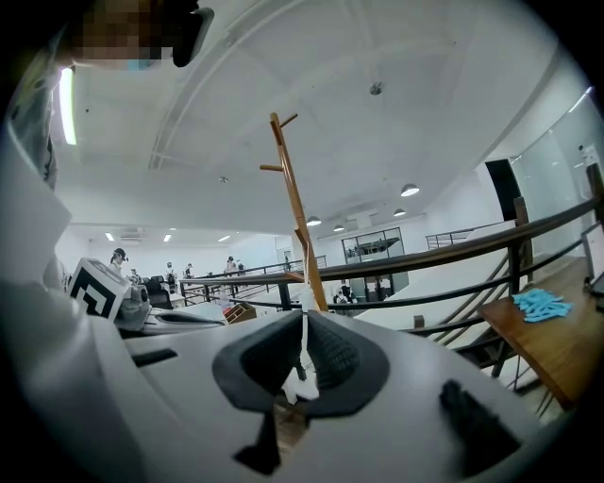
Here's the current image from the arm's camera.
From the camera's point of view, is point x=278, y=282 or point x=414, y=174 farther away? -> point x=414, y=174
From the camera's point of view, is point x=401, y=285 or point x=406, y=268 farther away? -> point x=401, y=285
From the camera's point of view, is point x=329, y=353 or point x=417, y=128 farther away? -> point x=417, y=128
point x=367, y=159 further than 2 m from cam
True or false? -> true
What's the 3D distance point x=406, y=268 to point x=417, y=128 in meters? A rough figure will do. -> 3.8 m
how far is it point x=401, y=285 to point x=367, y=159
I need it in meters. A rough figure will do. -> 5.9 m
